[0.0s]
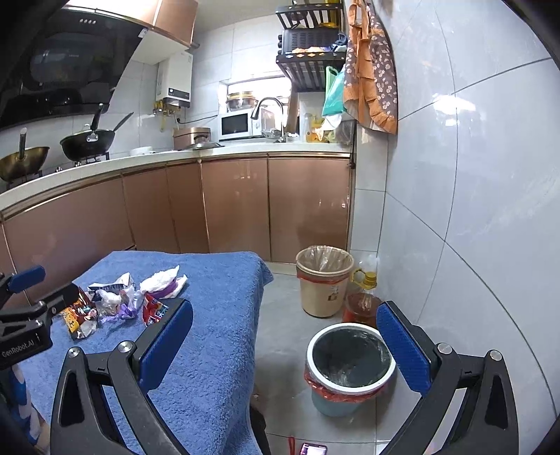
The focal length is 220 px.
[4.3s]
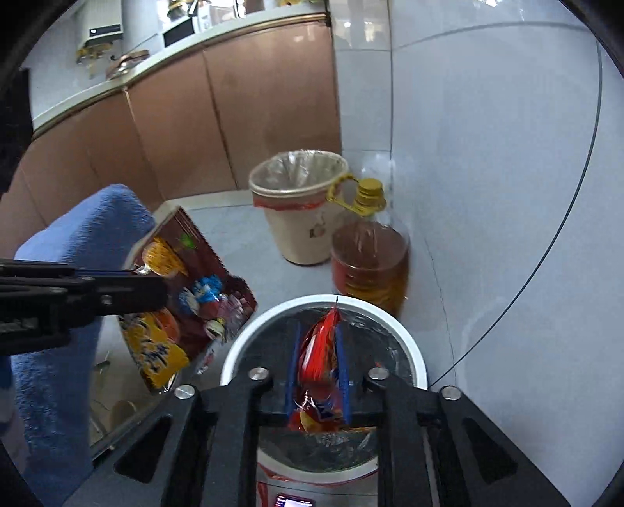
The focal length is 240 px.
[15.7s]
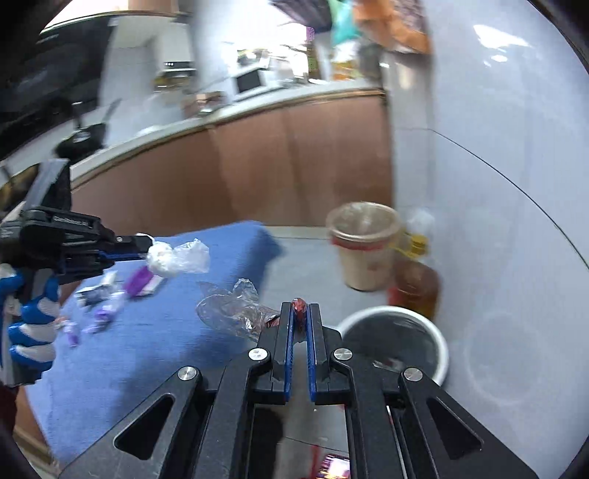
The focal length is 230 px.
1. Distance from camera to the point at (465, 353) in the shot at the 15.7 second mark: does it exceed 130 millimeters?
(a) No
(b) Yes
(b) Yes
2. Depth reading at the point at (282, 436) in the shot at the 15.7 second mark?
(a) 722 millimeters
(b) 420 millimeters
(b) 420 millimeters
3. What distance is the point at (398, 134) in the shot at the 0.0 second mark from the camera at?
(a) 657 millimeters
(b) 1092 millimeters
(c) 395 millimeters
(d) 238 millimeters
(a) 657 millimeters
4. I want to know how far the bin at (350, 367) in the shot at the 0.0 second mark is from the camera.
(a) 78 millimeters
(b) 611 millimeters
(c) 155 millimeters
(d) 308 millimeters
(b) 611 millimeters
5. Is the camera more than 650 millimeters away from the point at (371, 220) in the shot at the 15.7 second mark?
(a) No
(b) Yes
(b) Yes
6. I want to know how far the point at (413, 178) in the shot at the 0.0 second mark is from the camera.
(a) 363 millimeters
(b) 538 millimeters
(b) 538 millimeters
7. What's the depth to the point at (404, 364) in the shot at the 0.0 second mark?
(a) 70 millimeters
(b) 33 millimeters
(a) 70 millimeters
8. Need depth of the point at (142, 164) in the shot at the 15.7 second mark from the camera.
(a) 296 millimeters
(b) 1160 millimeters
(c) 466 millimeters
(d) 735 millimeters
(d) 735 millimeters
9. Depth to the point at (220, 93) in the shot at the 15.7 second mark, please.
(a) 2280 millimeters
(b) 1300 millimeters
(b) 1300 millimeters
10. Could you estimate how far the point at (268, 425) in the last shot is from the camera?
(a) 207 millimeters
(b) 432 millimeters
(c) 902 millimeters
(b) 432 millimeters
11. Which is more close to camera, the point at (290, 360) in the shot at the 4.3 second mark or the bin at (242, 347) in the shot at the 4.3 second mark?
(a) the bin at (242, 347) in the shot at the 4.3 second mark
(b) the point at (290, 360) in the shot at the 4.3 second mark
(b) the point at (290, 360) in the shot at the 4.3 second mark
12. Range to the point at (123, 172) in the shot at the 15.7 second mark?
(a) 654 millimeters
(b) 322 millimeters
(a) 654 millimeters
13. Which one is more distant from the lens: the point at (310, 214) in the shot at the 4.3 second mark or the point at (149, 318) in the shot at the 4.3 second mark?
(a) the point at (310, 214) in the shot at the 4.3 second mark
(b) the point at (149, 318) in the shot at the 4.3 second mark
(a) the point at (310, 214) in the shot at the 4.3 second mark
